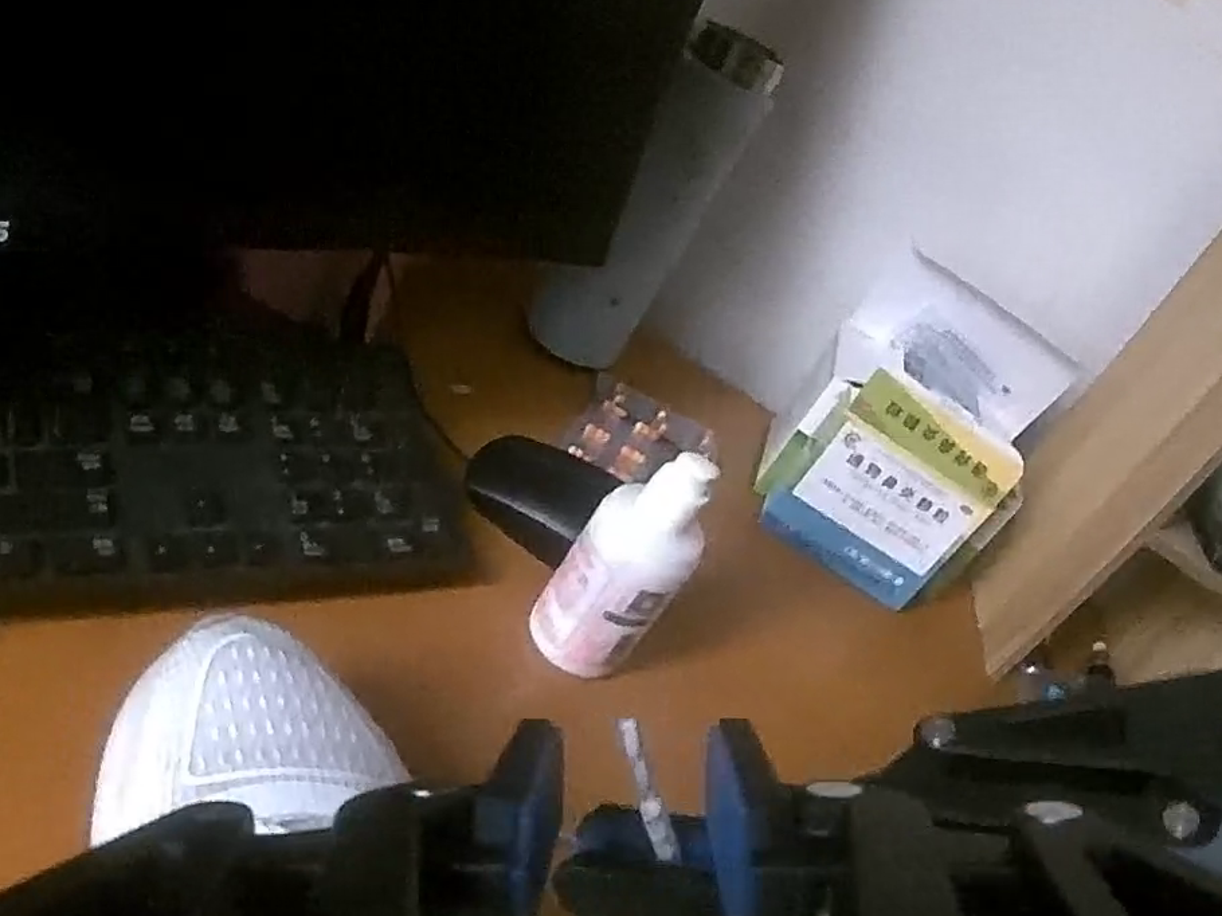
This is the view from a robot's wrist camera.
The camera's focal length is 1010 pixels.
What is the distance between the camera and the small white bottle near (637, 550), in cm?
About 37.8 cm.
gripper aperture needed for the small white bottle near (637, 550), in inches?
About 1.7 in.
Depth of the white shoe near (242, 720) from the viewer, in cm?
About 25.8 cm.
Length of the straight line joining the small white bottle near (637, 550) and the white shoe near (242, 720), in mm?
About 168 mm.
